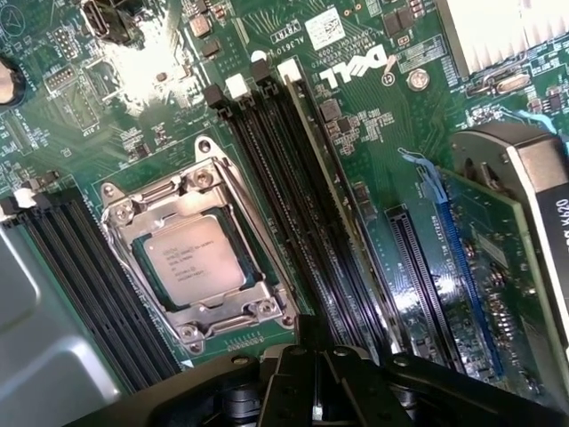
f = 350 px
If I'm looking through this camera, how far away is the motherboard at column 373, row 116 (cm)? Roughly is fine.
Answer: approximately 14 centimeters
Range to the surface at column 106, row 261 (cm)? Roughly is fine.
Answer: approximately 18 centimeters
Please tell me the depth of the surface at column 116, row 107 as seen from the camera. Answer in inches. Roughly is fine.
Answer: approximately 6 inches
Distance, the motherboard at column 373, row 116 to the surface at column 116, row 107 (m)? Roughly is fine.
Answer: approximately 0.12 meters
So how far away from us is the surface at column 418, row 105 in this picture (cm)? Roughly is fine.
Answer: approximately 14 centimeters
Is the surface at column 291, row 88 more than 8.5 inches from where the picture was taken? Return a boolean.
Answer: false
